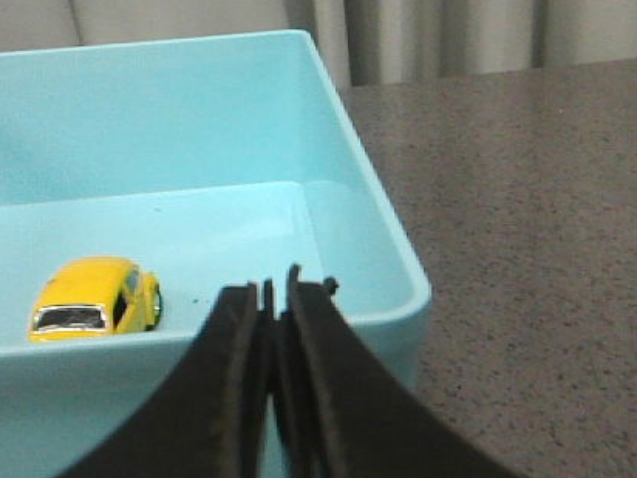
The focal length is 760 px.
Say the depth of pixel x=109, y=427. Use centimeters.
Close to 19.8 centimeters.

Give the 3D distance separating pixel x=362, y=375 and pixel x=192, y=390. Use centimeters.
Just about 1.9 centimeters.

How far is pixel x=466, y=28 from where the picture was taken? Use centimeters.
The depth is 69.7 centimeters.

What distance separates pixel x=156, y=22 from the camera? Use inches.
I'd estimate 25.0 inches.

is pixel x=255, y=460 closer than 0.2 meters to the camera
Yes

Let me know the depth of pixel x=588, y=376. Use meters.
Roughly 0.324 meters.

